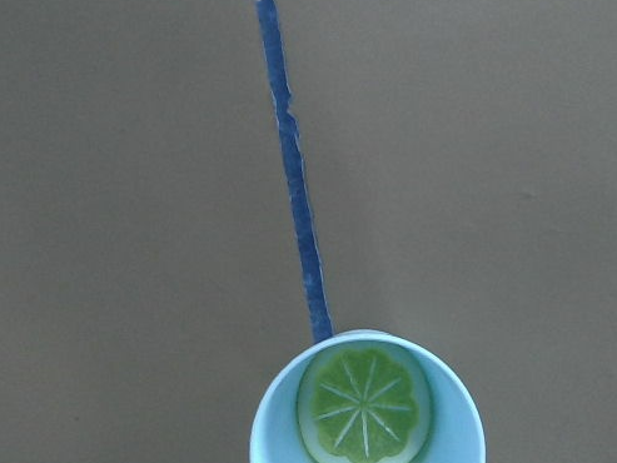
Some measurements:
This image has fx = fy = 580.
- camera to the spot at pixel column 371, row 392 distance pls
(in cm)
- 26.5 cm
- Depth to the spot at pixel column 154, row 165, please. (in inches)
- 11.2 in
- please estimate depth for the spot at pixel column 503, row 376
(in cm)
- 26.8 cm
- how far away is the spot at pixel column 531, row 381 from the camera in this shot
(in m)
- 0.267 m
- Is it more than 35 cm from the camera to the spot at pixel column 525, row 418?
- no
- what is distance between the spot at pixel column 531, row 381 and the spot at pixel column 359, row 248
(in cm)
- 10.1 cm
